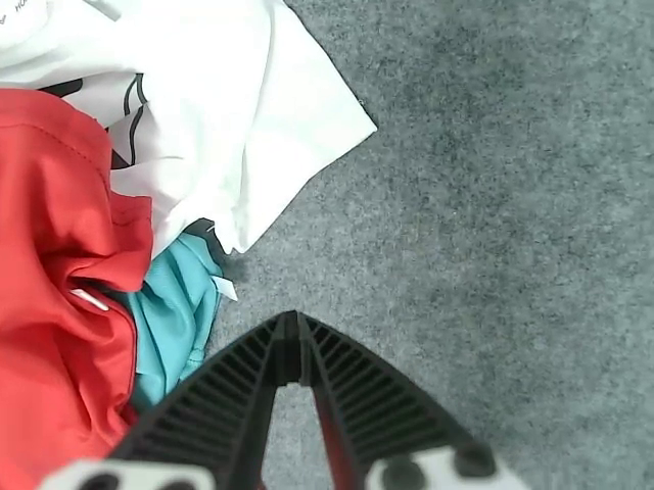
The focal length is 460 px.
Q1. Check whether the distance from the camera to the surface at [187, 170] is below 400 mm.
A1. Yes

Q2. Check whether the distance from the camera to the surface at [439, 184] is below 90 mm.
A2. No

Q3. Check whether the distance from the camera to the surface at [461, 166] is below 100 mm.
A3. No

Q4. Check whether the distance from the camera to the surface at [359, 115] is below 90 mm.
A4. No

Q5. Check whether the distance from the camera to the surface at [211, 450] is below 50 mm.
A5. No

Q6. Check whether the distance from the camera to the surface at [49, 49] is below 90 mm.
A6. No

